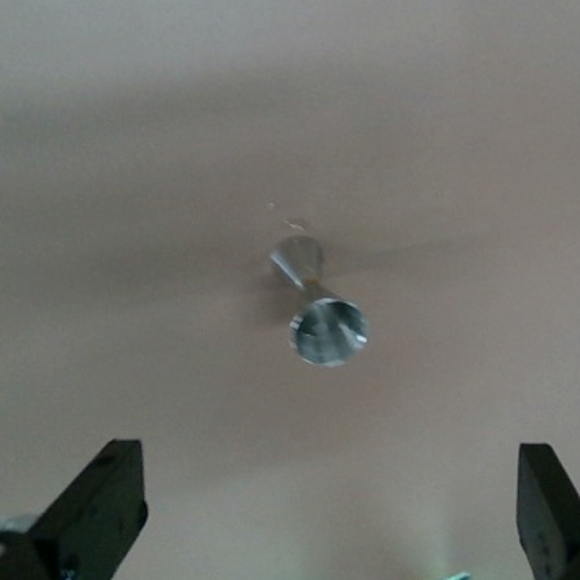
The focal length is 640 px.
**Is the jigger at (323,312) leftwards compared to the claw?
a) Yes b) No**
a

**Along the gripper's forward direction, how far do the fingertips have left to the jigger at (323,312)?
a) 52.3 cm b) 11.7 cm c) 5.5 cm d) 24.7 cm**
d

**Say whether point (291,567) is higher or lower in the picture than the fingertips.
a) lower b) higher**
a

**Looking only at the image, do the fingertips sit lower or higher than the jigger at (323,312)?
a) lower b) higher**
a

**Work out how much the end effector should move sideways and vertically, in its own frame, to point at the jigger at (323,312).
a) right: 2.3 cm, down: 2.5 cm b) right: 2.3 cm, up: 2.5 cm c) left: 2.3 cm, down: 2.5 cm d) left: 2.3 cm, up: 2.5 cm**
c

